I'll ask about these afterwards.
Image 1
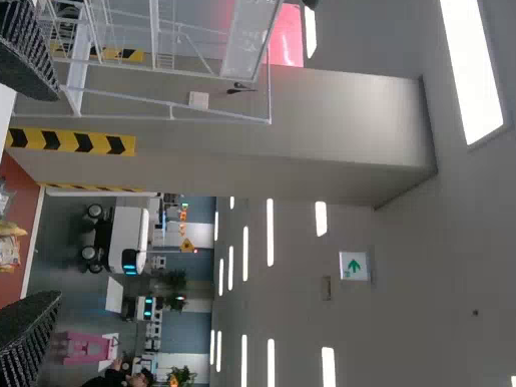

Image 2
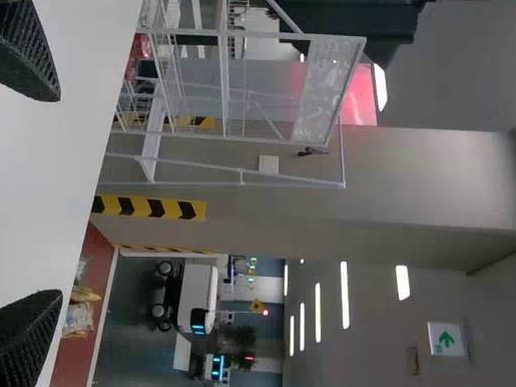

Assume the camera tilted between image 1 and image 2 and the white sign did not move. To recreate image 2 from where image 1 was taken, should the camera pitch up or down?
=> up
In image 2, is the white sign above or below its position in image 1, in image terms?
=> below
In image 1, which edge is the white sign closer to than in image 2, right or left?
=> left
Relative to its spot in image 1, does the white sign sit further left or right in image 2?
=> right
